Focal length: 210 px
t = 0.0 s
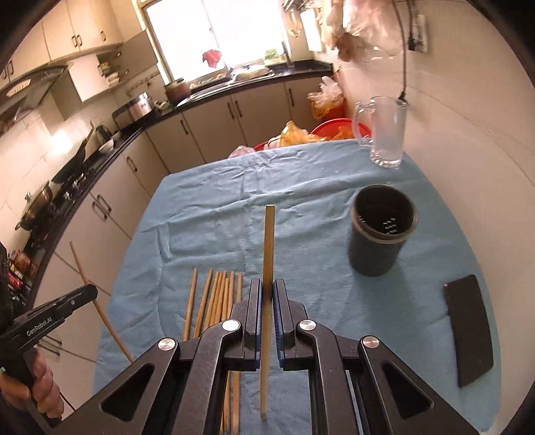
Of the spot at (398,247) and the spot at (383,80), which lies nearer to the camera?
the spot at (398,247)

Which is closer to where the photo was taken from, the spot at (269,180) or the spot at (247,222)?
the spot at (247,222)

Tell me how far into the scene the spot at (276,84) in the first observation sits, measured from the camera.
roughly 1.078 meters

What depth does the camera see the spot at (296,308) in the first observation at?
roughly 0.094 meters

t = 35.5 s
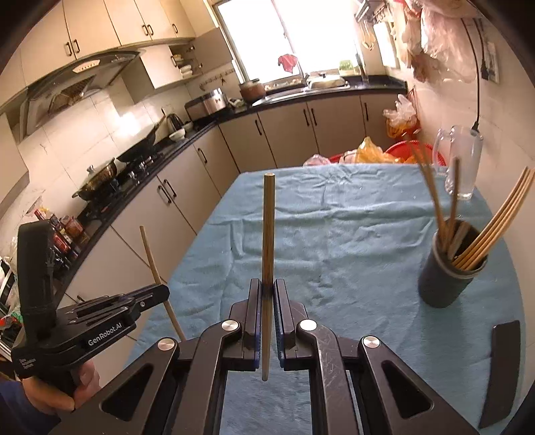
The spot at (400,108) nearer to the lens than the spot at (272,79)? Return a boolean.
true

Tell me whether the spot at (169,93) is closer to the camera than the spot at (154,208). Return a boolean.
false

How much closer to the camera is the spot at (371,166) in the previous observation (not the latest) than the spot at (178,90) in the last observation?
1.235 meters

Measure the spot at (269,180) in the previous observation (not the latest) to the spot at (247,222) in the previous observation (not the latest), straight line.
roughly 0.124 meters

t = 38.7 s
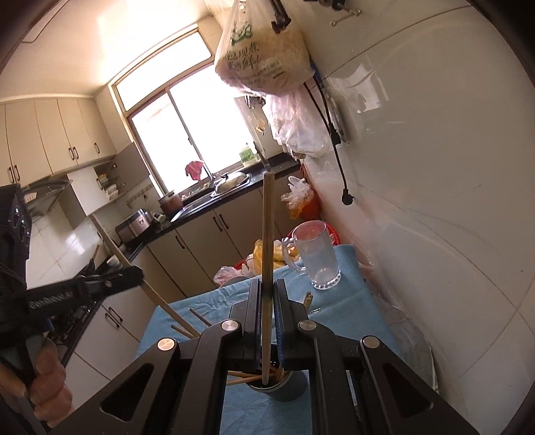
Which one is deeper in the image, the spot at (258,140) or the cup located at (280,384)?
the spot at (258,140)

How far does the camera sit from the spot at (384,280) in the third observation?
roughly 0.581 meters

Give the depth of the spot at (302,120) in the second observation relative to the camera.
roughly 1.267 meters

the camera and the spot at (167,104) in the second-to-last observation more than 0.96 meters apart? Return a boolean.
true

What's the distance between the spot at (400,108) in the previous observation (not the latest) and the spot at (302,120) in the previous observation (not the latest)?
roughly 0.682 meters

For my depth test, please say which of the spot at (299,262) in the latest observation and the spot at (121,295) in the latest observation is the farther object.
the spot at (121,295) in the latest observation

